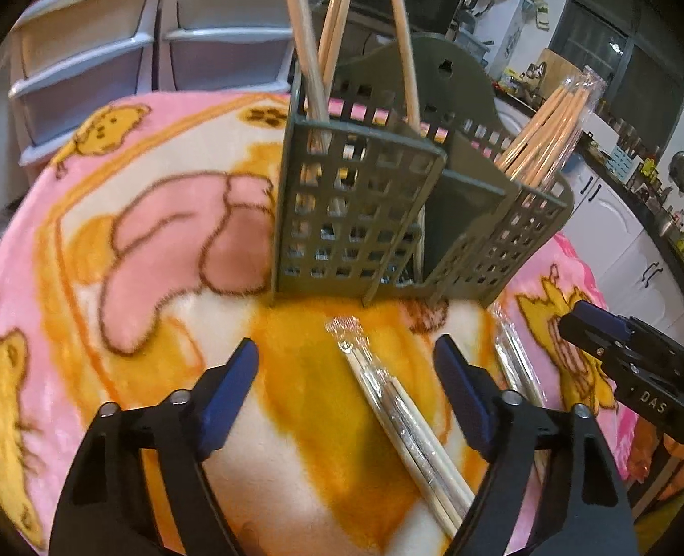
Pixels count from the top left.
- I want to know how far the spot at pixel (482, 204) is from the camera. Round it. Answer in a sentence.
- That's 5 inches.
- Would the spot at pixel (410, 86) be more than 7 inches from the camera in this shot?
- no
- Compare the depth of the spot at pixel (283, 263) and the spot at pixel (511, 372); which is closer to the camera? Tell me briefly.
- Should be the spot at pixel (283, 263).
- Which one is more in the foreground, the spot at pixel (554, 282) or the spot at pixel (394, 419)? Answer in a sentence.
- The spot at pixel (394, 419) is closest.
- What is the distance between the camera and the spot at pixel (270, 328)? Round it. Tell me briefly.
- Maybe 6 inches.
